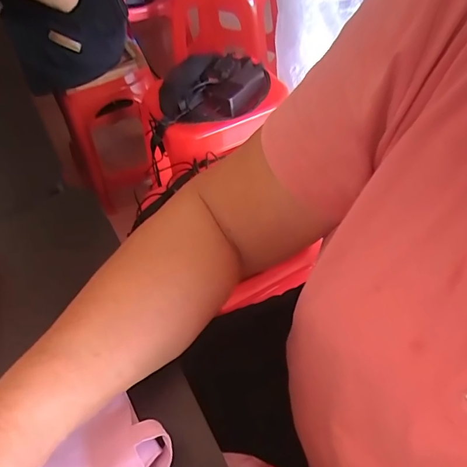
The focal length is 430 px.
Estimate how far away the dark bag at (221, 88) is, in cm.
101.5
